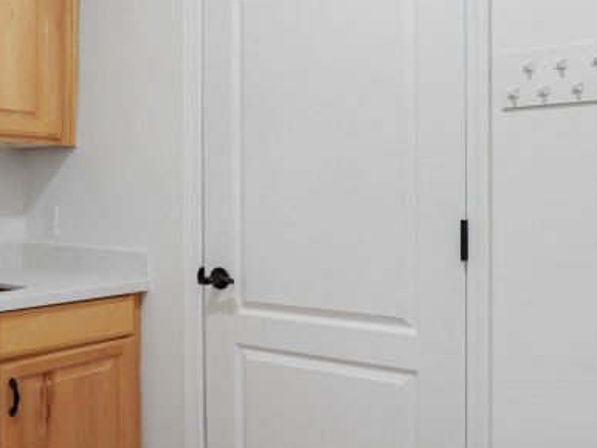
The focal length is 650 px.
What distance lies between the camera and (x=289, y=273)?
6.51 ft

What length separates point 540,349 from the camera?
1489mm

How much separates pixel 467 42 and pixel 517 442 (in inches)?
39.4

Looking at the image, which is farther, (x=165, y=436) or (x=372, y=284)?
(x=165, y=436)

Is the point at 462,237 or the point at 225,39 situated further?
the point at 225,39

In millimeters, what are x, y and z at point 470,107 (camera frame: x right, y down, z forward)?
(436, -293, 1578)

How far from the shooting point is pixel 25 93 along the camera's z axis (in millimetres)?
2504

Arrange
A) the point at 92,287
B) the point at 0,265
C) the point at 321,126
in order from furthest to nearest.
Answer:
the point at 0,265 → the point at 92,287 → the point at 321,126

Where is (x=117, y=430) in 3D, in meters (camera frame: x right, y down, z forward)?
(-0.59, 0.70, 2.37)

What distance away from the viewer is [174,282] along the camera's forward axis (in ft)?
7.57

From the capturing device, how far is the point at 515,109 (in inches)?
59.3

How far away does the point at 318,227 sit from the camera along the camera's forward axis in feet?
6.26

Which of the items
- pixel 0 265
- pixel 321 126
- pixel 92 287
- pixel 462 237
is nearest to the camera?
pixel 462 237

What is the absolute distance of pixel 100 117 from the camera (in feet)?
8.33

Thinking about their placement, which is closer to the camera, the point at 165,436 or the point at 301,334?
the point at 301,334

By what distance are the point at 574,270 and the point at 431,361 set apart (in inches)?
18.1

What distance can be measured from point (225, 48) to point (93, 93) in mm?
688

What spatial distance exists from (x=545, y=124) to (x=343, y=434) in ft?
3.40

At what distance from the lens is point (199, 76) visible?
7.20 feet

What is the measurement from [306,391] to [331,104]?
2.77 ft

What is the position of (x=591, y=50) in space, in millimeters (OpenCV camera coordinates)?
(665, -395, 1374)

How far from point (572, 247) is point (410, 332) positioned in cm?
51

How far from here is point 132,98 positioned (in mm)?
2415
